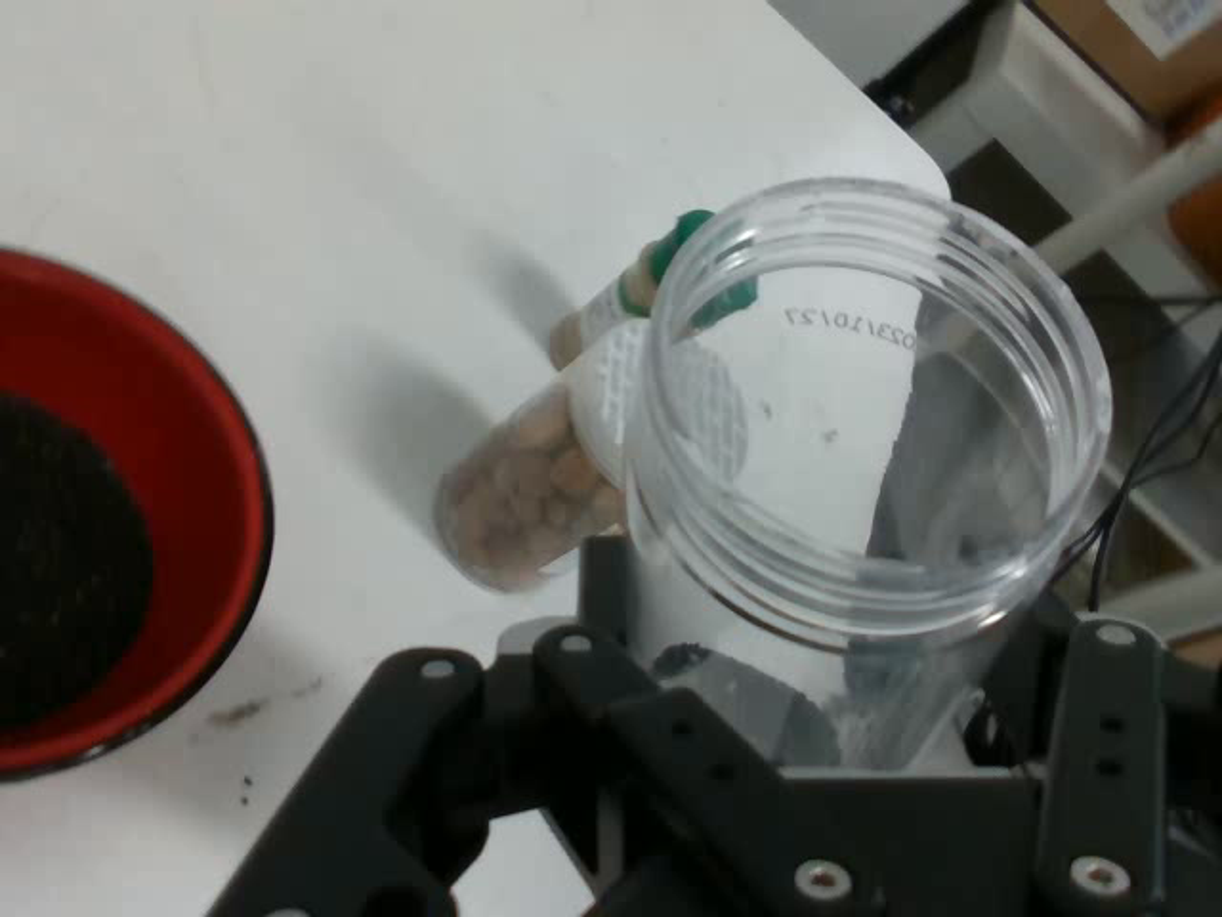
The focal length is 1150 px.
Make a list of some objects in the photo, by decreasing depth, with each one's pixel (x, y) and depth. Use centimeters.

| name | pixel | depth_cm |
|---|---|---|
| bottle with green cap | [632, 293] | 48.2 |
| jar of brown nuts | [526, 497] | 41.5 |
| red bowl | [73, 344] | 36.4 |

